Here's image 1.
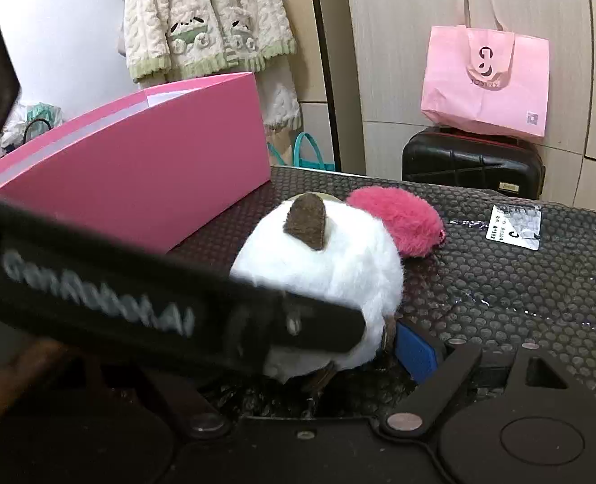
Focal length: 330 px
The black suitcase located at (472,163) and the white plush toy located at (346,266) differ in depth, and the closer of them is the white plush toy.
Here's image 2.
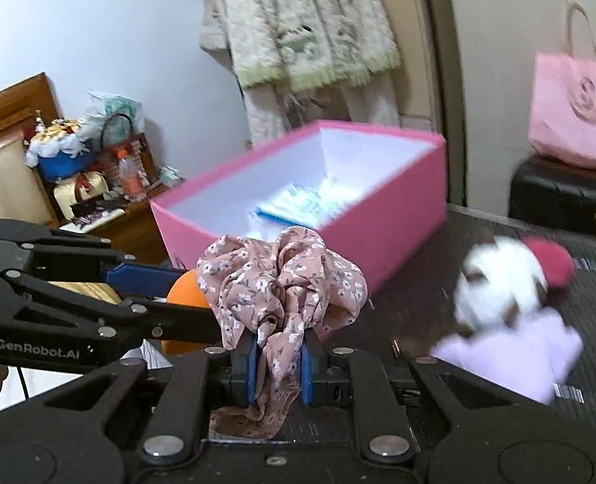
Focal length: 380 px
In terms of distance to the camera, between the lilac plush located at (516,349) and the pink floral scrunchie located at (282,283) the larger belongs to the lilac plush.
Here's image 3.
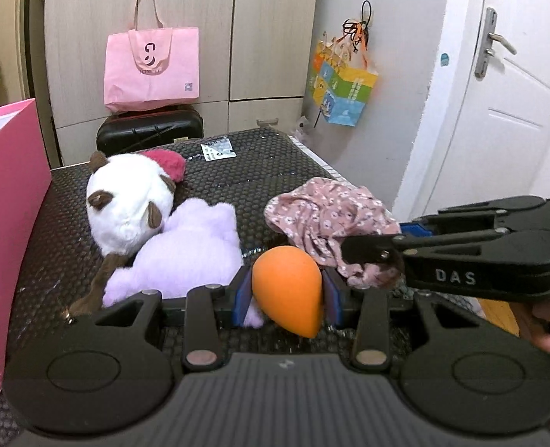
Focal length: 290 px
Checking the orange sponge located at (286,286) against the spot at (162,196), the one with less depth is the orange sponge located at (286,286).
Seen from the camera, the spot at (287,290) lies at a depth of 137 mm.
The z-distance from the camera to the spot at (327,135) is 1084 mm.
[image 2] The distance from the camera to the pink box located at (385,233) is 361 mm.
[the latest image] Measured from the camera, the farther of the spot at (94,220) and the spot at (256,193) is the spot at (256,193).
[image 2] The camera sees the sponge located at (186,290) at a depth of 192 mm.
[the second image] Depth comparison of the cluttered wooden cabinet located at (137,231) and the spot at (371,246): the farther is the cluttered wooden cabinet located at (137,231).
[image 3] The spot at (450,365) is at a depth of 52 mm.
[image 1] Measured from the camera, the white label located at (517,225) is 204 mm away.
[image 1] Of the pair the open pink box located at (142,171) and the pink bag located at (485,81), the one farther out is the pink bag.
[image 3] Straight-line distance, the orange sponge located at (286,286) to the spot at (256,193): 174 mm.
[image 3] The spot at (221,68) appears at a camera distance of 952 mm.
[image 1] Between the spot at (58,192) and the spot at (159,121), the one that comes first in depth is the spot at (58,192).
